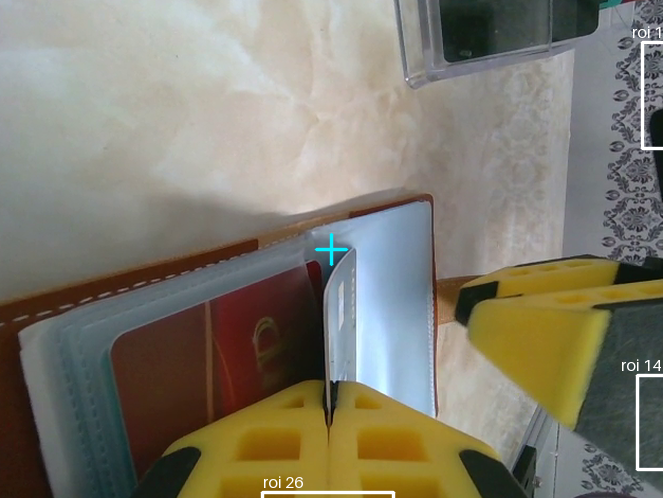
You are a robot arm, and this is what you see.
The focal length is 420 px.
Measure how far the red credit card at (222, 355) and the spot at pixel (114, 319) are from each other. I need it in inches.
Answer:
around 0.9 in
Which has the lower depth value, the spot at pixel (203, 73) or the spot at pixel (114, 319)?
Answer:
the spot at pixel (114, 319)
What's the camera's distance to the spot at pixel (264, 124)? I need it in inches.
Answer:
around 4.0 in
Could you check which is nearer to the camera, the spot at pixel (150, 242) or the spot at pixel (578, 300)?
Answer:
the spot at pixel (150, 242)
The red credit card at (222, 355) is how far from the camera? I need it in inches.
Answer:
around 3.1 in
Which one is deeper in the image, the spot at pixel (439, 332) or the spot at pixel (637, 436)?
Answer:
the spot at pixel (439, 332)
